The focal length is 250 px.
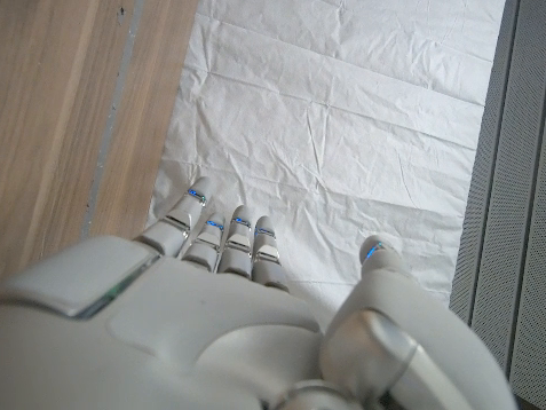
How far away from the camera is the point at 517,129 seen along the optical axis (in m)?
1.302

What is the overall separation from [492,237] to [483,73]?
923mm

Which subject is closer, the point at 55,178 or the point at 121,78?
the point at 55,178

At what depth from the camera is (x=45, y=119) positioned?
19.1 cm

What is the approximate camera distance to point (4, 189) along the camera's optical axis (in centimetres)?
16.7

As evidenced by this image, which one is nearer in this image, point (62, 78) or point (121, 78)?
point (62, 78)

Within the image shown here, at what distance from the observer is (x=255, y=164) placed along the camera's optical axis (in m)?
0.581

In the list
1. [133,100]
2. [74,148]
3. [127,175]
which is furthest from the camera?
[127,175]

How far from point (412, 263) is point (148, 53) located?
74.3 centimetres

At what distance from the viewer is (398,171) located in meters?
0.680

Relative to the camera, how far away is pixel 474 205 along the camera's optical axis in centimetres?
143.4

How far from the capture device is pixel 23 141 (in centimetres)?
17.5

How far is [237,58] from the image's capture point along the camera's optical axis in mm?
592

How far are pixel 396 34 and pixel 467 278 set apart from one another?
1.292 meters

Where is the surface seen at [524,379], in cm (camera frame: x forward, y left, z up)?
(106.1, -107.9, -69.1)

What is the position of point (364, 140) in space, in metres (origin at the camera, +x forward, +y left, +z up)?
(0.658, -0.237, 0.154)

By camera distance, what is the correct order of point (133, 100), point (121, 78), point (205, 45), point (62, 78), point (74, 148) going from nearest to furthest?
1. point (62, 78)
2. point (74, 148)
3. point (121, 78)
4. point (133, 100)
5. point (205, 45)

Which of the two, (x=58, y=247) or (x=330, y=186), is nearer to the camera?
(x=58, y=247)

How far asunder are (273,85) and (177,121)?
234 millimetres

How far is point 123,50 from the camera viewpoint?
11.28 inches

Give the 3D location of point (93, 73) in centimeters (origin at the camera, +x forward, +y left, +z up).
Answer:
(23.8, 16.5, 11.1)

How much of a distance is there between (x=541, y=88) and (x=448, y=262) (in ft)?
3.872

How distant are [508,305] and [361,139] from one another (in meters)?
1.184
